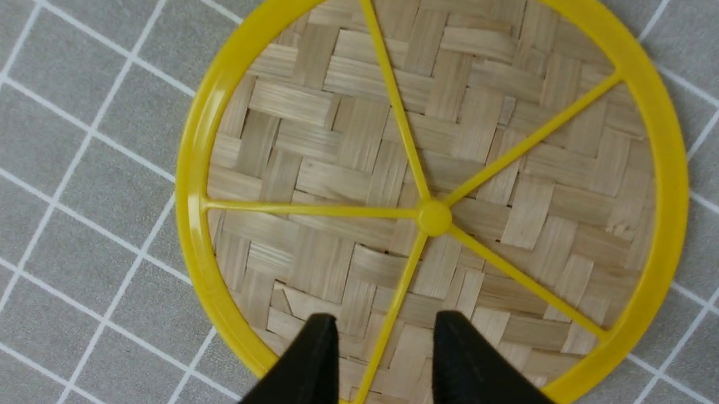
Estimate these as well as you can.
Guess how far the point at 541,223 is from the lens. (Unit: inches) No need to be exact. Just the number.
9
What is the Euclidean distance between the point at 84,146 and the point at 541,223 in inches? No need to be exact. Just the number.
8
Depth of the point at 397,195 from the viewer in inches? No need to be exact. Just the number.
9
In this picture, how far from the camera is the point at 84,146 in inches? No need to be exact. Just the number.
10
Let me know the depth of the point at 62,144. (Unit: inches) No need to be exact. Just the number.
10
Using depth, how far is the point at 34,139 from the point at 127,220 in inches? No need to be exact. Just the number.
2
